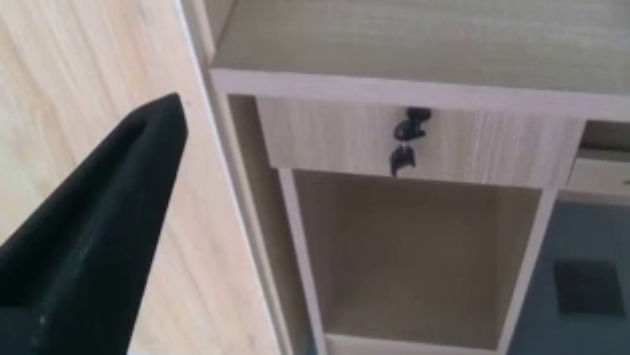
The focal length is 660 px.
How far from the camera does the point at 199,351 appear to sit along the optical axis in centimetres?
89.5

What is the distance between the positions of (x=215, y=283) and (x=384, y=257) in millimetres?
285

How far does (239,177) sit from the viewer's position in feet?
1.983

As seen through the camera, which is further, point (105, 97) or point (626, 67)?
point (105, 97)

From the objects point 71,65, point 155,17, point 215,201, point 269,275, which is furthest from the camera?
point 269,275

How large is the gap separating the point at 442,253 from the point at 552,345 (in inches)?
8.55

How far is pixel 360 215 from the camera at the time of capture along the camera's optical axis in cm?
97.8

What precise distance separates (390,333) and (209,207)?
14.53 inches

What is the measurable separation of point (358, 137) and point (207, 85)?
12.7cm

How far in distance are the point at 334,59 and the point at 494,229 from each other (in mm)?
538

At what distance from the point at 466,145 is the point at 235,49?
0.201 metres

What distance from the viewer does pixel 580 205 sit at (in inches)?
42.86

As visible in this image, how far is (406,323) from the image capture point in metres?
0.891

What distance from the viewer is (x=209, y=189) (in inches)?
24.11

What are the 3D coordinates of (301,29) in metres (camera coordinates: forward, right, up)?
(0.520, -0.007, 0.118)

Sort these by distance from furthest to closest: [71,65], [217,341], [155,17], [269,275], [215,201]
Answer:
[217,341], [269,275], [215,201], [71,65], [155,17]

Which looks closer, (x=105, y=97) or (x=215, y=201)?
(x=105, y=97)

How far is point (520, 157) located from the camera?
21.07 inches

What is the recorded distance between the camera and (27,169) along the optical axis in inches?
24.93

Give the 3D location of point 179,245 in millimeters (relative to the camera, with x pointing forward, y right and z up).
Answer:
(696, -132, -68)

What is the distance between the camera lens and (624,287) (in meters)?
0.985

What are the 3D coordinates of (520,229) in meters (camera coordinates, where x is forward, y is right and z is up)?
(0.702, 0.228, -0.056)

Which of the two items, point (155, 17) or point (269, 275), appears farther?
point (269, 275)
